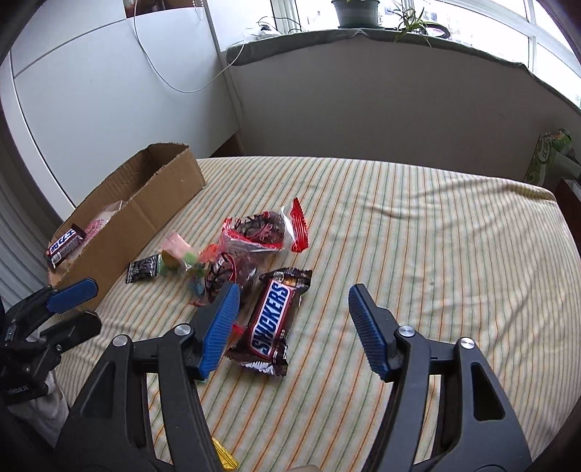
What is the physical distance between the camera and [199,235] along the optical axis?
23.4 cm

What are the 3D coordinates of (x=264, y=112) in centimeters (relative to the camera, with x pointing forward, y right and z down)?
(69.9, -9.6, -40.7)

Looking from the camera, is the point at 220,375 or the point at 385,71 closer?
the point at 220,375

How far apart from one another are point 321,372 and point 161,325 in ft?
0.466

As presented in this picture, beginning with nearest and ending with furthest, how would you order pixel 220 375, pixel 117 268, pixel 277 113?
1. pixel 220 375
2. pixel 117 268
3. pixel 277 113

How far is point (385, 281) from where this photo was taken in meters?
0.163

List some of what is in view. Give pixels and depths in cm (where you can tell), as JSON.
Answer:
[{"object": "green pack", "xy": [548, 152]}, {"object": "cardboard box", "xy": [170, 181], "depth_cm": 24.1}, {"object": "black packet", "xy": [143, 268], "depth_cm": 20.2}, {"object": "striped cloth", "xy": [417, 225], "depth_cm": 19.2}, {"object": "white cabinet", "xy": [109, 109]}]

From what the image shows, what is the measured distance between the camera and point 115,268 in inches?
7.88

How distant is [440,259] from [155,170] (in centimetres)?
45.6

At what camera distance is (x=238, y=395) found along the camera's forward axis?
0.120m

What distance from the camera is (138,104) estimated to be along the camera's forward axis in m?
0.379

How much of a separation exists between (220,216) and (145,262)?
10.4 cm

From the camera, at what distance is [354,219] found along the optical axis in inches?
8.31

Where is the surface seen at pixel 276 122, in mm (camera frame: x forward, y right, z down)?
(713, -53, -371)

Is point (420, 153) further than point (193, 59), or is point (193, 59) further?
point (420, 153)

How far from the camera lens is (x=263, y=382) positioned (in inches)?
4.95

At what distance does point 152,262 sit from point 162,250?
0.022 metres

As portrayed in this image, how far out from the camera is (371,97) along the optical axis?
21.10 inches
